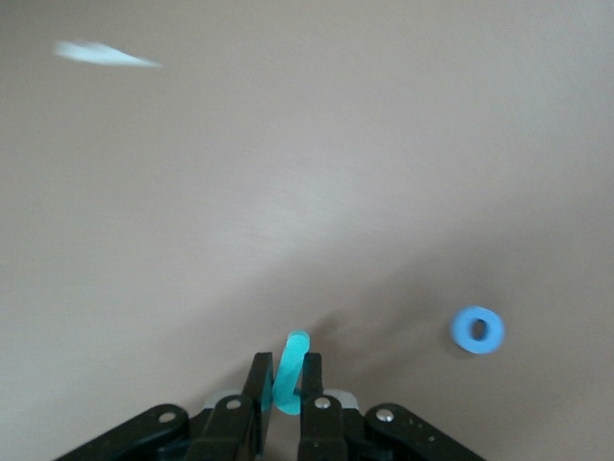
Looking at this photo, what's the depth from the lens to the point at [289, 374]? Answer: roughly 14.5 cm
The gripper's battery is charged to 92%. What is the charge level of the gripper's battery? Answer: 92%
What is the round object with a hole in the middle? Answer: A blue ring
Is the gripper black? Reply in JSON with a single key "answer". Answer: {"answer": "yes"}
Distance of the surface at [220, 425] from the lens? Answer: roughly 10.5 cm
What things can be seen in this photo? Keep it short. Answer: Black gripper, teal object, blue ring, pale surface, white patch
